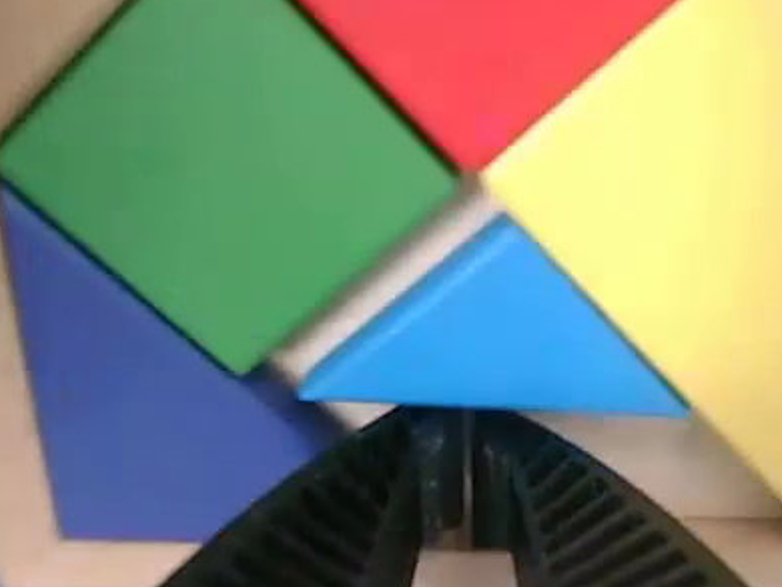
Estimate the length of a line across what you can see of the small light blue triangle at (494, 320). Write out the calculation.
Actual span ~ 2.4 cm
Edge pixels: (491, 406), (499, 212)
Span in the image = sqrt((499 - 491)**2 + (406 - 212)**2) = 194 px
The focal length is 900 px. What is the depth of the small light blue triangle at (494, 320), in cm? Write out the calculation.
Distance = focal length * actual span / span in the image = 900 * 2.4 / 194 = 11.1 cm
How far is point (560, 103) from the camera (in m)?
0.097
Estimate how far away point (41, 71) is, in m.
0.096
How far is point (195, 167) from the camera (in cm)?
9.9
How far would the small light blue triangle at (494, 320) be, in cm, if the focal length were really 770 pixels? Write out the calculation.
Distance = focal length * actual span / span in the image = 770 * 2.4 / 194 = 9.5 cm
